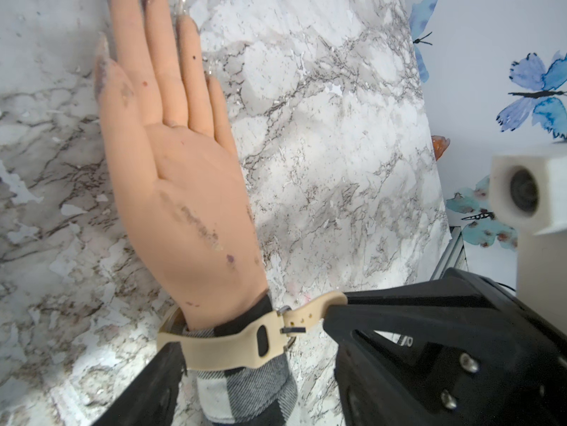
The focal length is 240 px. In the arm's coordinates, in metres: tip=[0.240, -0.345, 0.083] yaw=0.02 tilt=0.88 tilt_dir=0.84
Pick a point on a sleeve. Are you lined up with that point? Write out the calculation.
Sleeve: pixel (245, 397)
Where the gripper would land if lowered straight down: (228, 338)
Offset right in the image ≈ 0.011 m
Offset up in the image ≈ -0.028 m
Image right, in the arm's axes = (cos(yaw), sin(yaw)) = (cos(0.02), sin(0.02)) = (1.000, 0.020)
Image up, in the arm's axes = (-sin(yaw), cos(yaw)) = (-0.020, 1.000)
Move = offset right × image right + offset up × image up = 0.011 × (1.000, 0.020) + (-0.028) × (-0.020, 1.000) = (0.012, -0.028) m
Target = tip + move = (0.240, -0.345) + (0.012, -0.028) = (0.252, -0.373) m
Distance to move = √(0.012² + (-0.028)²) = 0.030 m
Lined up (within 0.02 m)? 0.030 ≥ 0.02, so no
